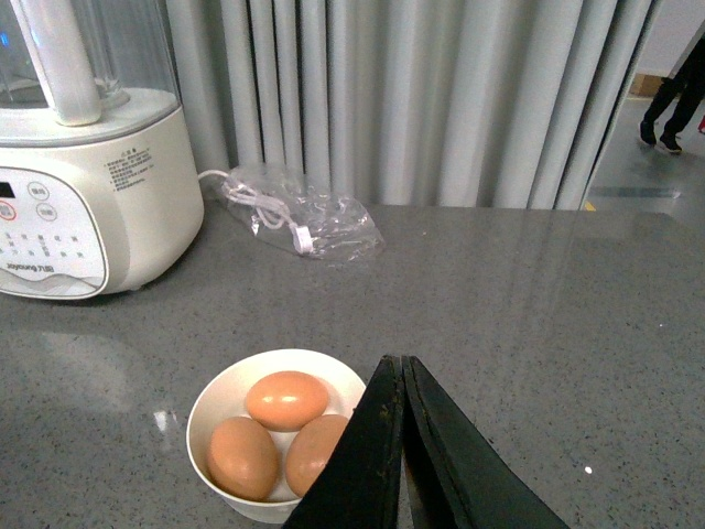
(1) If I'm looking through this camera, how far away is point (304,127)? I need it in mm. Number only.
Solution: 605
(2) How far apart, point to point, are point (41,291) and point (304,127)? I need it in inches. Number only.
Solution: 14.6
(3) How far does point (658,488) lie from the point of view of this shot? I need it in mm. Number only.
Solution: 293
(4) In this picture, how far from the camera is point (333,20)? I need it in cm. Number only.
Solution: 51.4
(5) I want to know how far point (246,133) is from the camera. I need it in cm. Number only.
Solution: 59.9
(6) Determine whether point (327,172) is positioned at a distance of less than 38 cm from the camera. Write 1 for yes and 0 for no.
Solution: 0
